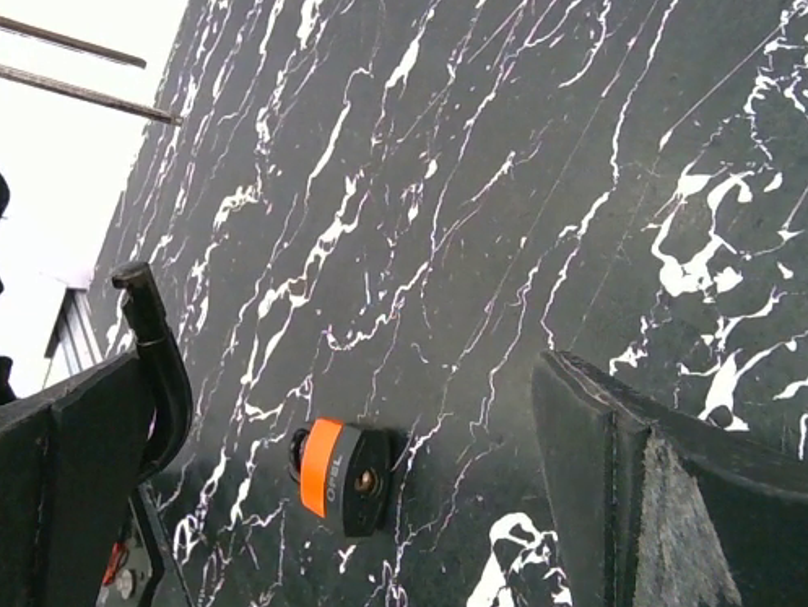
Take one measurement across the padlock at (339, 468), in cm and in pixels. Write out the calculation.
Physical size ≈ 4.2 cm
Opposite edges: (328, 522), (349, 425)
Size in pixels = √((349 - 328)² + (522 - 425)²) = 99 px
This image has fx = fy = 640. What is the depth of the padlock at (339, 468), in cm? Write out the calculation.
Depth = focal length · physical size / size in pixels = 640 · 4.2 / 99 = 27.2 cm
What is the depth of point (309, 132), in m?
0.391
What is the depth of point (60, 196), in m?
0.664
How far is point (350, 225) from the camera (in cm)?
34.0
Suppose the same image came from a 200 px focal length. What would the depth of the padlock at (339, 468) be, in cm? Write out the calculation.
Depth = focal length · physical size / size in pixels = 200 · 4.2 / 99 = 8.5 cm
